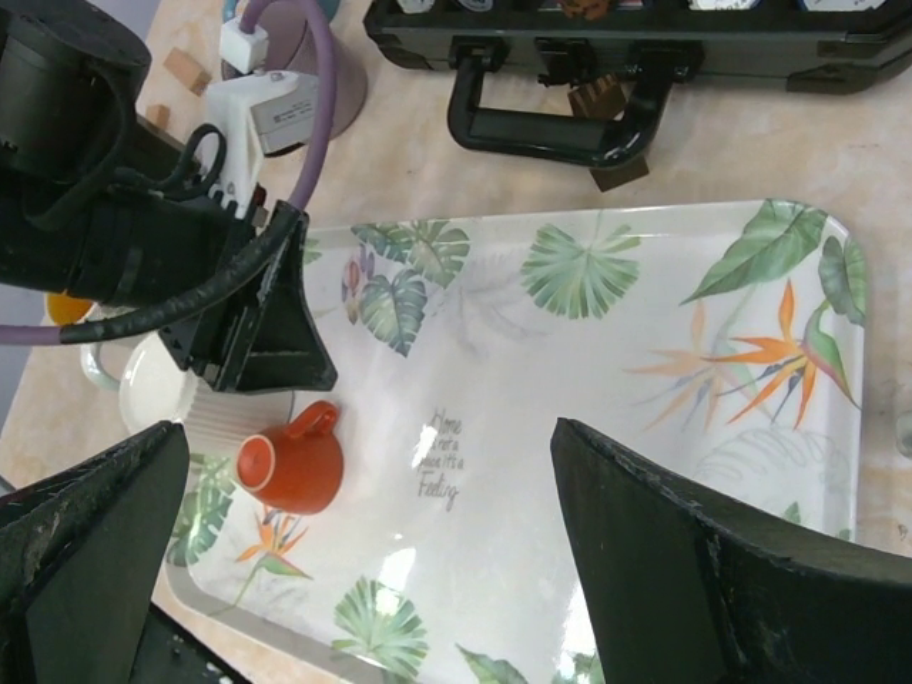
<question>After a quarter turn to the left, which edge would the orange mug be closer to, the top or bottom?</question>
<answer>bottom</answer>
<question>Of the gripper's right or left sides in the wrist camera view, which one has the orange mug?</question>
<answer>left</answer>
